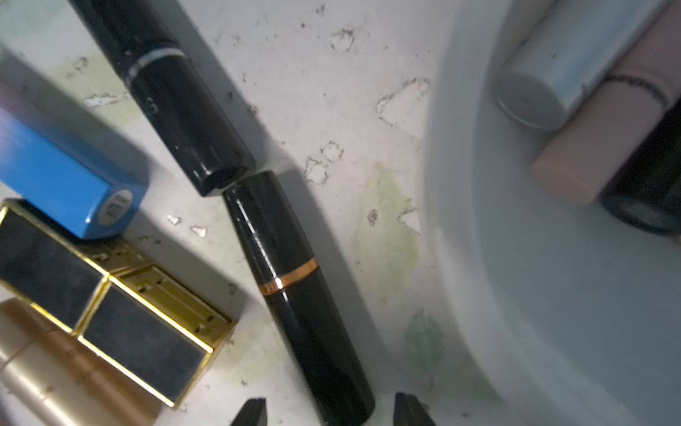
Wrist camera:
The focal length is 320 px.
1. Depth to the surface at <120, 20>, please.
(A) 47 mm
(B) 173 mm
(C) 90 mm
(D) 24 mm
(C)
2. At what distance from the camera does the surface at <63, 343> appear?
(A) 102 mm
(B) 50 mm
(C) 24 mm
(A)
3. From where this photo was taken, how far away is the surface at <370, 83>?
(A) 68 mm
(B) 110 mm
(B)
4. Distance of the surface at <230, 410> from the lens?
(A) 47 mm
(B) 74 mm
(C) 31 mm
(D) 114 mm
(D)
